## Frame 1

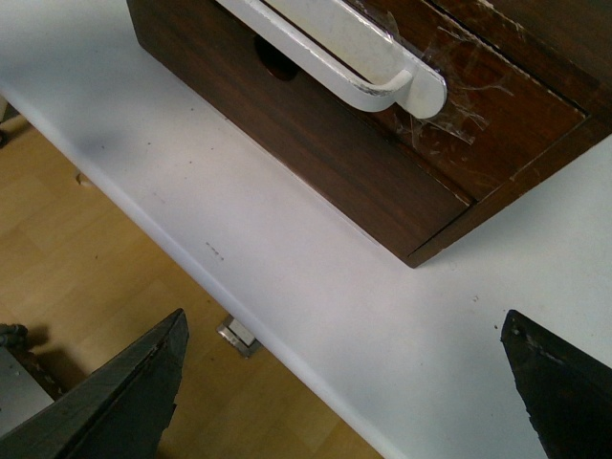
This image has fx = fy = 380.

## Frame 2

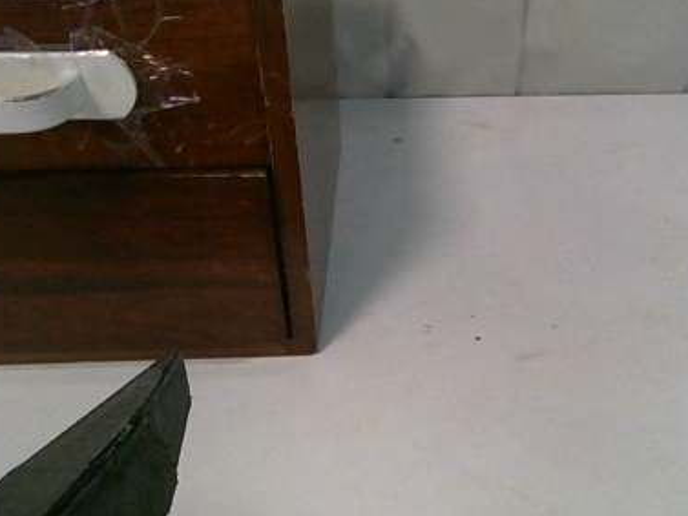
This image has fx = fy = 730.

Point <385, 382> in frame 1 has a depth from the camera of 30.0 centimeters.
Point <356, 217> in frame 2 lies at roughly 52.4 centimeters from the camera.
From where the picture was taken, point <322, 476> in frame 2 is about 34.1 centimeters away.
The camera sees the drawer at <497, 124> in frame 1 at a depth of 19.0 centimeters.
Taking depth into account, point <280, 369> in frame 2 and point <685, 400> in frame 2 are 21.2 centimeters apart.
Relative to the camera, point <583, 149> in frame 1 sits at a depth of 17.2 centimeters.
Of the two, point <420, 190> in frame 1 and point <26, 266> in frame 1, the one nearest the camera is point <420, 190> in frame 1.
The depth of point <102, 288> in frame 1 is 102.9 centimeters.
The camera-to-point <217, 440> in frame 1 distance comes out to 93.0 centimeters.
